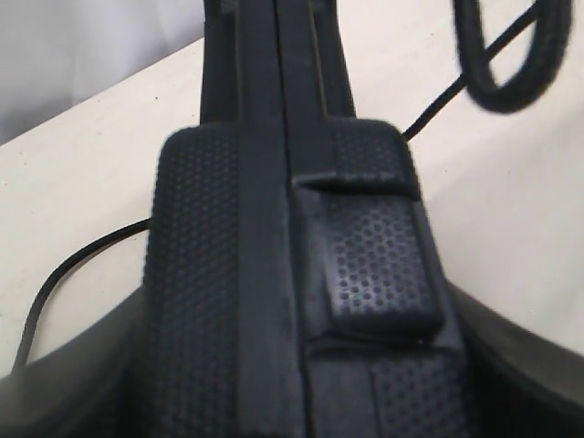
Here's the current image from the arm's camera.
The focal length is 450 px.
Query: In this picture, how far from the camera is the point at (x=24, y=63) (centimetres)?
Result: Looking through the camera, the point at (x=24, y=63) is about 37.5 cm away.
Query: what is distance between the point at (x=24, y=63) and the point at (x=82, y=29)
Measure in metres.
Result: Between the point at (x=24, y=63) and the point at (x=82, y=29), the distance is 0.056 m.
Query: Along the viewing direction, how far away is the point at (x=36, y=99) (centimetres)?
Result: The distance from the camera to the point at (x=36, y=99) is 40.3 cm.
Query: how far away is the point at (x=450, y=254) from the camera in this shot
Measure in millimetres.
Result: The point at (x=450, y=254) lies at roughly 322 mm from the camera.
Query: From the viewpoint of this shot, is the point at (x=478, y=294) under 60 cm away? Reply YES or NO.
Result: YES
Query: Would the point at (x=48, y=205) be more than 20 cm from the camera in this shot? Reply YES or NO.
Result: YES
